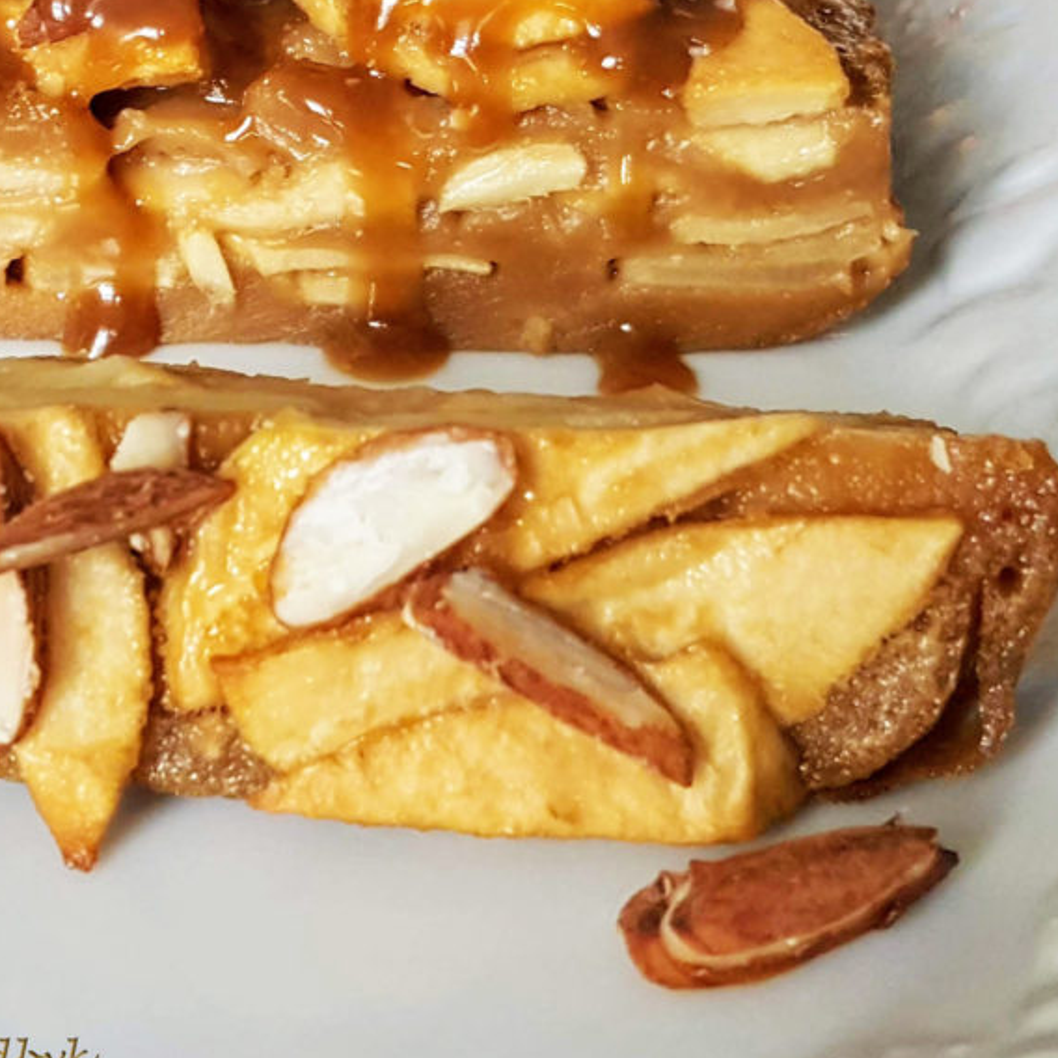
Query: distance from camera to the toasted almond slice at <777, 906>? Answer in cm. Digits only.
Result: 18.3
Query: Quick question, how long is the toasted almond slice at <777, 906>? Answer in cm. Digits only.
Result: 2.2
